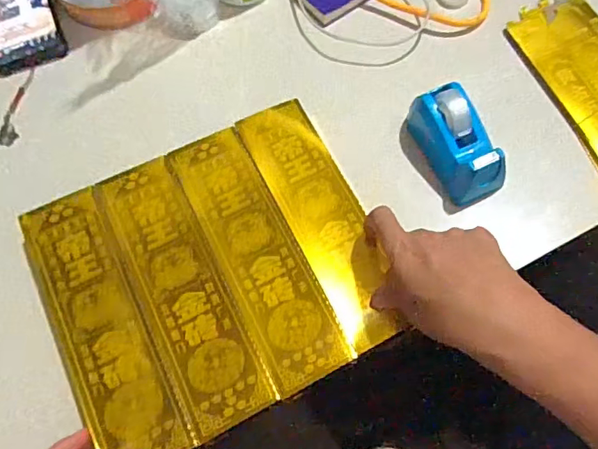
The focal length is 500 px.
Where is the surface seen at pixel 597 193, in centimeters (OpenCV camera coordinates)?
(29.8, -3.1, 45.9)

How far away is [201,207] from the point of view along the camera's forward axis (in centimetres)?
47.4

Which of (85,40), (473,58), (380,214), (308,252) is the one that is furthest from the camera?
(85,40)

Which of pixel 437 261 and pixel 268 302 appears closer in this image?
pixel 437 261

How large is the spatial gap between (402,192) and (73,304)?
30.9 cm

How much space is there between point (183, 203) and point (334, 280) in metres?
0.16

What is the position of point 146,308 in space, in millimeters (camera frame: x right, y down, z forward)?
(-122, 70, 441)

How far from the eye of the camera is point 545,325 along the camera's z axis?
0.952ft

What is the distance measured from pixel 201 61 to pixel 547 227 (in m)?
0.42

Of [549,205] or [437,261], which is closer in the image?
[437,261]

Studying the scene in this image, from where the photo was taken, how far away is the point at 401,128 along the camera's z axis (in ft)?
1.70

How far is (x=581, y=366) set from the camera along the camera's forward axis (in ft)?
0.91

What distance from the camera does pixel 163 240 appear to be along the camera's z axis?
18.23 inches

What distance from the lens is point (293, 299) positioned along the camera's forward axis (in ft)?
1.41

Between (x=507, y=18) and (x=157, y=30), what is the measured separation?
406mm

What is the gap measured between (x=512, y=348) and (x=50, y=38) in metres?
0.58

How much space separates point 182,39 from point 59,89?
141mm

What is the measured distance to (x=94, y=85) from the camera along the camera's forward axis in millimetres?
588

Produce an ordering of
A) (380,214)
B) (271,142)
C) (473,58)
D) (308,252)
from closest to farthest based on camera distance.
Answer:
(380,214) < (308,252) < (271,142) < (473,58)

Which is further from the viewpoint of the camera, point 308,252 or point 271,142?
point 271,142

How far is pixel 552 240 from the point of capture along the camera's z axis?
0.46 metres

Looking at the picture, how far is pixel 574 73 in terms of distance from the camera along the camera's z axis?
20.30 inches

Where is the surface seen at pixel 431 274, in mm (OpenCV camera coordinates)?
(90, 34, 330)
